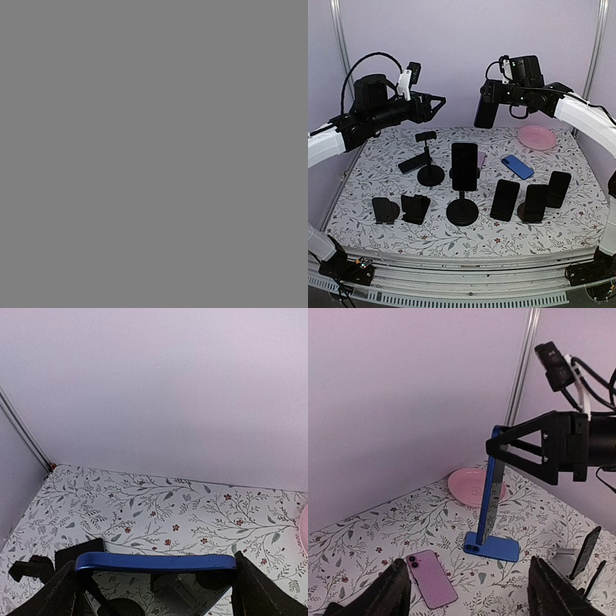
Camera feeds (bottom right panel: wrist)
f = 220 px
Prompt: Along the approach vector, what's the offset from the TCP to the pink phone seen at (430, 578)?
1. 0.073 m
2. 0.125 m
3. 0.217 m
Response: 3

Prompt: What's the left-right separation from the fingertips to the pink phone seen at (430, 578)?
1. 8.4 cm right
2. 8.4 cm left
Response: 2

